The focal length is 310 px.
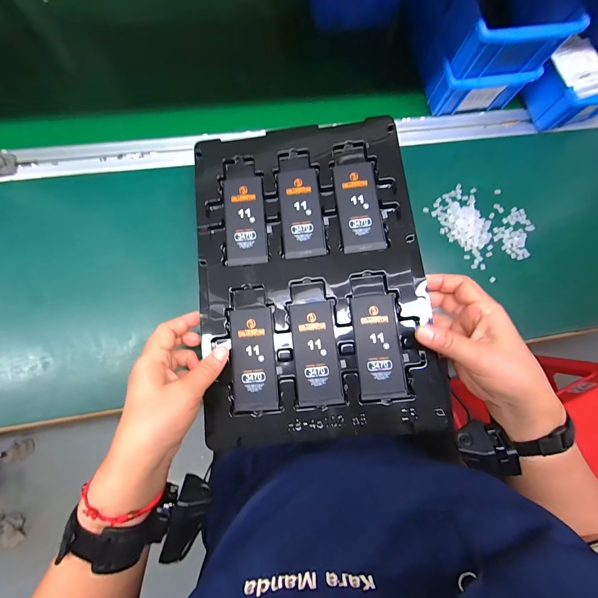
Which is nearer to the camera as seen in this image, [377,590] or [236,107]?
[377,590]

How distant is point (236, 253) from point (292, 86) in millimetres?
466

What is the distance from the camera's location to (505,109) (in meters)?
0.473

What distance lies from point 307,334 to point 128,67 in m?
0.582

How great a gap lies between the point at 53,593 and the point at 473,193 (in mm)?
592

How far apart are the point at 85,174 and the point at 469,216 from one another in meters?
0.515

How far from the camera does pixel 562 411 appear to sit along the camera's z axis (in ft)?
0.877

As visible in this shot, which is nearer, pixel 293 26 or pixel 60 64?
pixel 60 64

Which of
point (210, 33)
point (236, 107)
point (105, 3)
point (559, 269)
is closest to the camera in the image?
point (105, 3)

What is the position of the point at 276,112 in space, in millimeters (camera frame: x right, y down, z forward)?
(-47, -385, 635)

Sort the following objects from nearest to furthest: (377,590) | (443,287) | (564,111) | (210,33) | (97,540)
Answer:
(377,590)
(97,540)
(443,287)
(564,111)
(210,33)

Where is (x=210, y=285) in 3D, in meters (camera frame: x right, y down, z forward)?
(-0.093, -0.014, 0.322)

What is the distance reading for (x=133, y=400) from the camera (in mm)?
243

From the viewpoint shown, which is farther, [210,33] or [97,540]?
[210,33]

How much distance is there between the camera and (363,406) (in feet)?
0.953

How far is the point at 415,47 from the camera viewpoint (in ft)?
1.530

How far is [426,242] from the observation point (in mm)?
435

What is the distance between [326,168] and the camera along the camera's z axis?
33.8 centimetres

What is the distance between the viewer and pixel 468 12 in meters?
0.350

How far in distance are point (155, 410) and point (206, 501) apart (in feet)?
0.330

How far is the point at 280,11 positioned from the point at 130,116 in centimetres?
32.3

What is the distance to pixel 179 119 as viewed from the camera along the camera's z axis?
2.018ft

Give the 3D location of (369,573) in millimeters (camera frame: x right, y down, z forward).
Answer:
(41, 159, 178)
